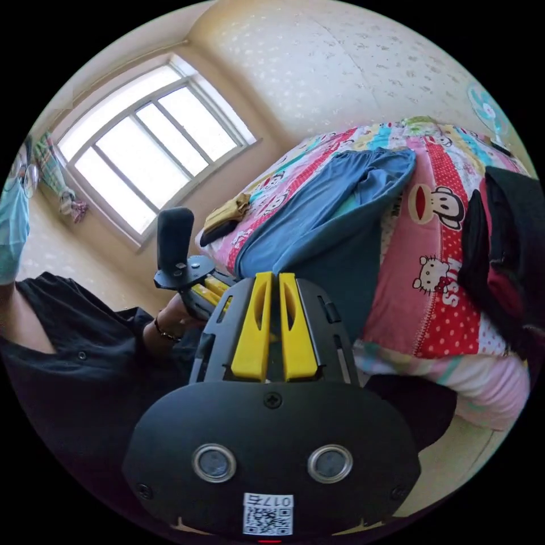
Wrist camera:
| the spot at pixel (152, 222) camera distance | 137.2 cm |
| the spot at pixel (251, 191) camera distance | 112.5 cm |
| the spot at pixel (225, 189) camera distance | 163.0 cm |
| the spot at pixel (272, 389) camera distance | 5.0 cm |
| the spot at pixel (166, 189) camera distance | 140.2 cm |
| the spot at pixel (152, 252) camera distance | 143.7 cm |
